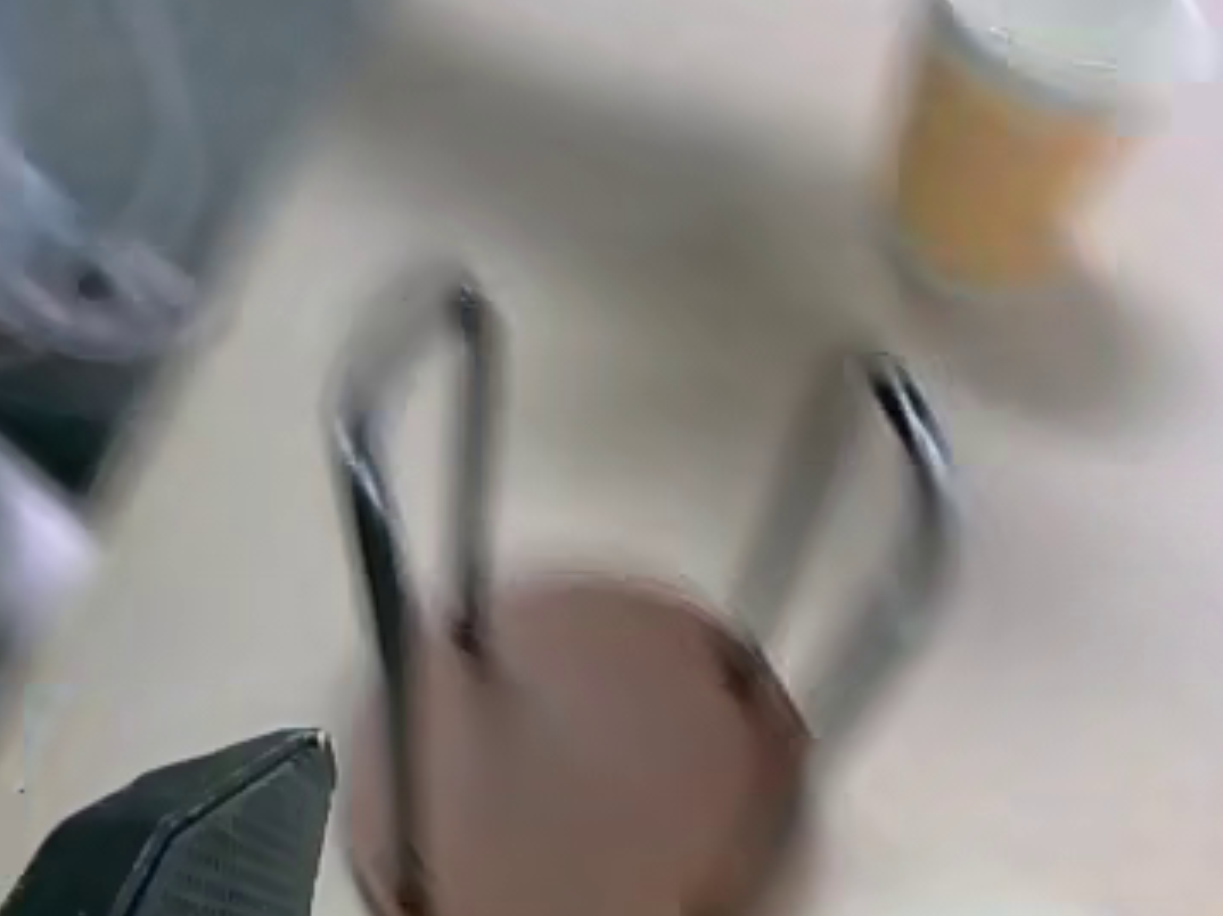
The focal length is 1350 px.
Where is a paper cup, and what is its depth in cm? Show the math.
Pixel: (1064, 32)
Edges: (911, 83), (1151, 120)
Apparent size = √((1151 - 911)² + (120 - 83)²) = 243 px
Actual size ≈ 6.3 cm
Depth = focal length × actual size / apparent size = 1350 × 6.3 / 243 = 35.0 cm
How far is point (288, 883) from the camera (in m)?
0.09
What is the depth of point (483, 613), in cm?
31.8
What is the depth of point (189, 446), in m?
0.33
